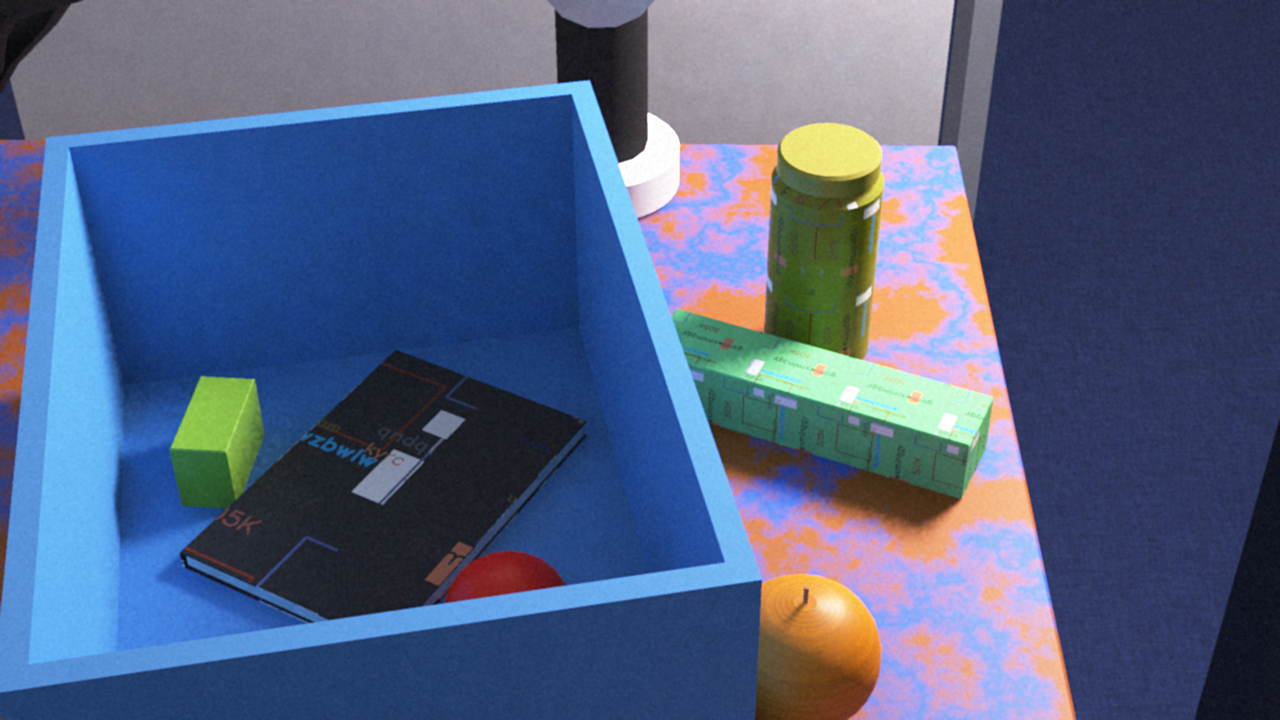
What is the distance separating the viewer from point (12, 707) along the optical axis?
2.314 feet

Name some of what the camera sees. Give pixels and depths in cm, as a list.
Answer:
- book (386, 495): 100.9 cm
- jar (824, 238): 103.8 cm

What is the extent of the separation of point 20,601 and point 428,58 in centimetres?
77.2

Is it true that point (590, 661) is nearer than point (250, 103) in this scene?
Yes

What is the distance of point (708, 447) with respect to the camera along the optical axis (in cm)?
80.5

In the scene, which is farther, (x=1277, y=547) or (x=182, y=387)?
(x=1277, y=547)

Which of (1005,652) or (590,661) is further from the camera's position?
(1005,652)

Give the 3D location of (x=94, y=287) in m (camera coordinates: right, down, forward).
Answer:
(-0.303, -0.040, 1.026)

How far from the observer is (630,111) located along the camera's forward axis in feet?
3.959

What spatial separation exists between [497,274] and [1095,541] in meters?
1.371

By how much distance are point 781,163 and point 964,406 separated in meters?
0.169

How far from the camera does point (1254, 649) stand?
1.534 meters

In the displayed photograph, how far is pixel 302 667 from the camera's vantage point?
0.723m

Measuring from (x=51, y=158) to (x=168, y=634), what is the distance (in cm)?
26.2

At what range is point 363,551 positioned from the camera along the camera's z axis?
0.975 metres

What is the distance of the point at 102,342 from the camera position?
1030 millimetres

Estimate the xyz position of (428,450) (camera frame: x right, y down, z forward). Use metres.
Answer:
(-0.119, 0.051, 1.037)

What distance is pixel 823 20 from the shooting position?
1401 millimetres
